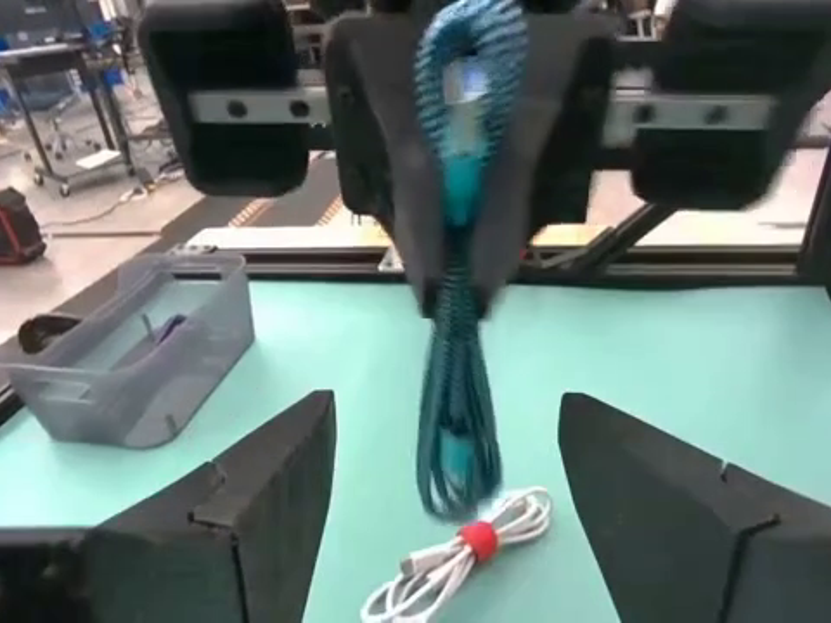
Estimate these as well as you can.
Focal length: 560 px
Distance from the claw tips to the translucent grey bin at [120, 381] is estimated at 15.8 inches.
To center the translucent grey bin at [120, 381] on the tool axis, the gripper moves 9.1 inches to the left and 5.5 inches down.
